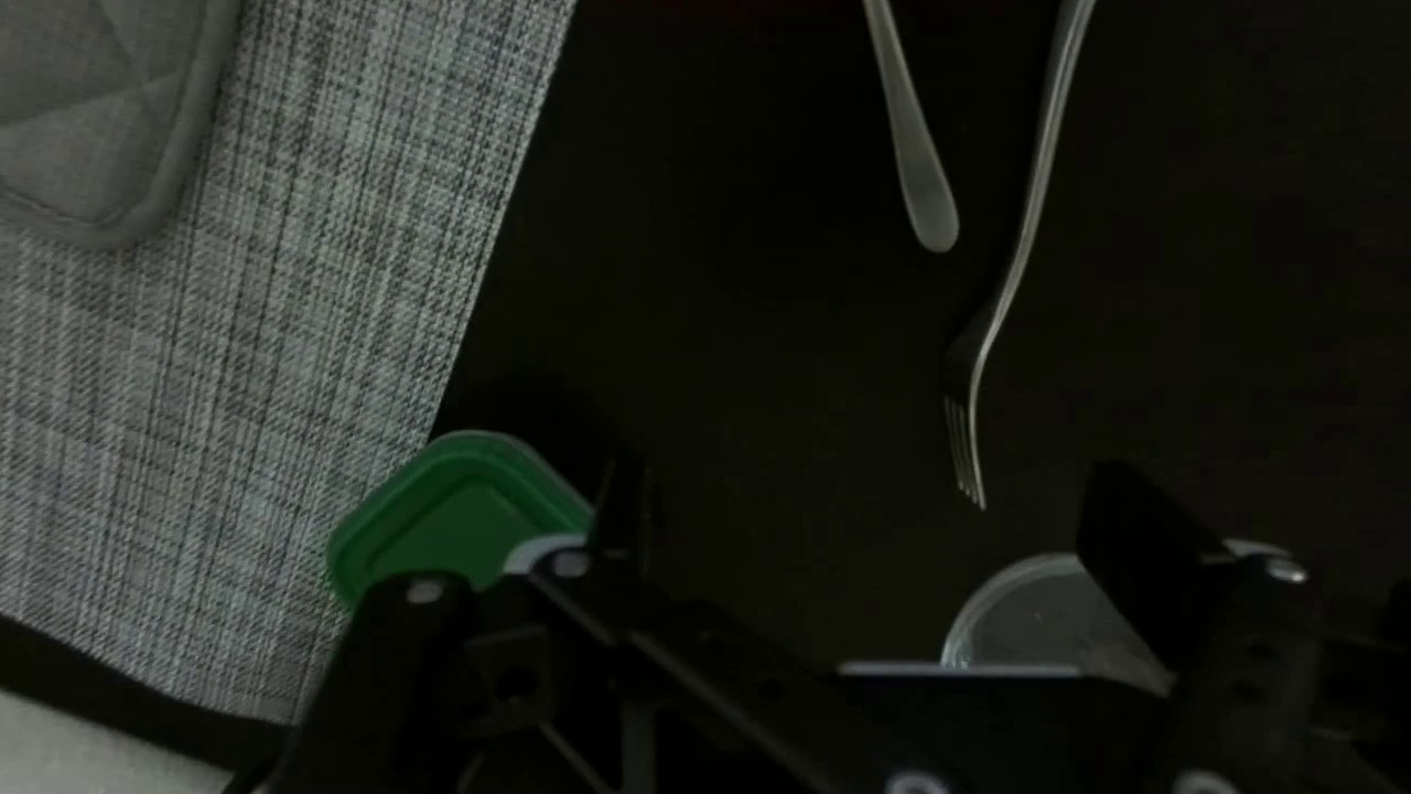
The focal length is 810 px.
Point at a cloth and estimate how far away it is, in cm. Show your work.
Position in the image: (227, 354)
Edge pixels: (87, 250), (446, 373)
Size in pixels = √((446 - 87)² + (373 - 250)²) = 379 px
Actual size ≈ 12.4 cm
Distance = focal length · actual size / size in pixels = 810 · 12.4 / 379 = 26.5 cm
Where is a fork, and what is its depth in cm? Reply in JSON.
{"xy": [962, 362], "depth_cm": 26.6}
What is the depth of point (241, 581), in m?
0.310
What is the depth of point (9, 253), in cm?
27.2
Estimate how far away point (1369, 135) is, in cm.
23.3
